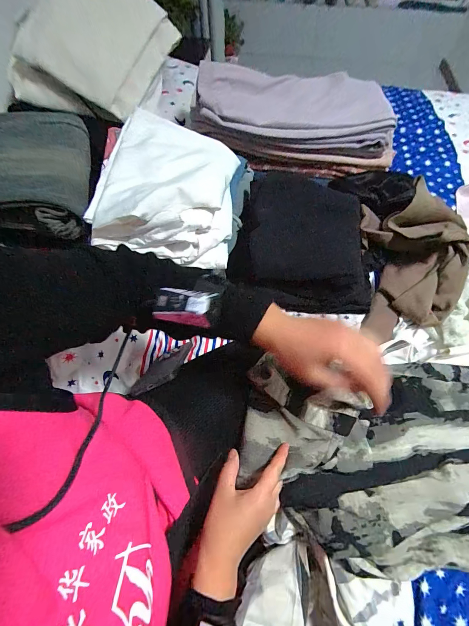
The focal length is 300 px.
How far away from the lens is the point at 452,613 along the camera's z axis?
400 mm

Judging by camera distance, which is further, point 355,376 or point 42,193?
point 42,193

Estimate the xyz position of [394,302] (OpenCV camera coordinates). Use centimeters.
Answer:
(32.1, -2.0, 60.3)

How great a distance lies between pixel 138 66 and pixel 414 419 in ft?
3.46

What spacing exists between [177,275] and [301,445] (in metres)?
0.27

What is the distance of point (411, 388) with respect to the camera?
1.492ft

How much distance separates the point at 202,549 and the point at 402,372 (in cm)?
36.5

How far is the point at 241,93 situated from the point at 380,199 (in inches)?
16.47

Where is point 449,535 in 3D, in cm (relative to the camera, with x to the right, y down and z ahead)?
(29.6, 30.6, 41.1)

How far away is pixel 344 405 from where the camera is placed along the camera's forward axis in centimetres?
39.8

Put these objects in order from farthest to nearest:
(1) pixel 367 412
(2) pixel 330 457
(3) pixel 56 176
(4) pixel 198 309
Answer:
(3) pixel 56 176 > (1) pixel 367 412 > (2) pixel 330 457 > (4) pixel 198 309

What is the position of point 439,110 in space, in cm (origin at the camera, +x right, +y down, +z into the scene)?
(67.8, -66.8, 98.8)

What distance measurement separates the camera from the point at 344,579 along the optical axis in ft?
1.19

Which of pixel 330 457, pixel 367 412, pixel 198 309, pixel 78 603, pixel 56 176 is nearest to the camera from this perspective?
pixel 78 603

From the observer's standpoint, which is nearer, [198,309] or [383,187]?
[198,309]

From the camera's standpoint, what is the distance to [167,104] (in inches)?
33.60

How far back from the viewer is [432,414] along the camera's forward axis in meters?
0.45

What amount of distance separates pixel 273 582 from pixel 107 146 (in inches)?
29.28

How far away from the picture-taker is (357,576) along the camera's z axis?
36.3 centimetres

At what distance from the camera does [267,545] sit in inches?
17.15

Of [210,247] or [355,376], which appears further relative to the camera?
[210,247]

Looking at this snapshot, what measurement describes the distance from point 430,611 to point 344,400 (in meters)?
0.32

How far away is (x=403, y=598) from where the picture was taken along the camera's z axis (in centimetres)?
41.5
